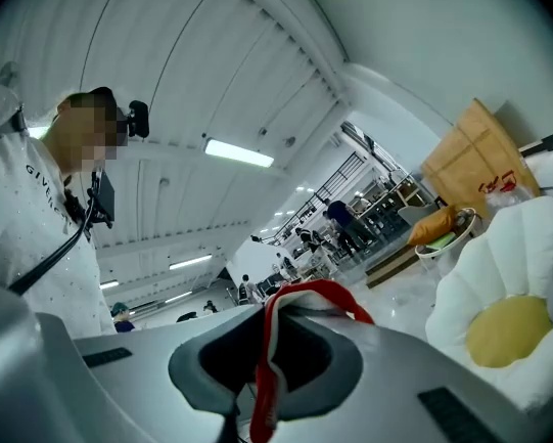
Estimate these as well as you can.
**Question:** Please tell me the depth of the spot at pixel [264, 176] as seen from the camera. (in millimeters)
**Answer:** 3377 mm.

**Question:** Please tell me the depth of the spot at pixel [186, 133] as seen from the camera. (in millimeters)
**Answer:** 1629 mm.

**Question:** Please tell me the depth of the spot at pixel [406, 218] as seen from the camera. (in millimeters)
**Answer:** 1558 mm.

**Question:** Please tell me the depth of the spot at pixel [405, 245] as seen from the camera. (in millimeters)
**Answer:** 2145 mm.

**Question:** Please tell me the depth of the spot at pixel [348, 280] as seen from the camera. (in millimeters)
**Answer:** 3114 mm.

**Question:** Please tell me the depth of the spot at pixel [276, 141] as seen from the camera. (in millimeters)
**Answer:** 2725 mm.

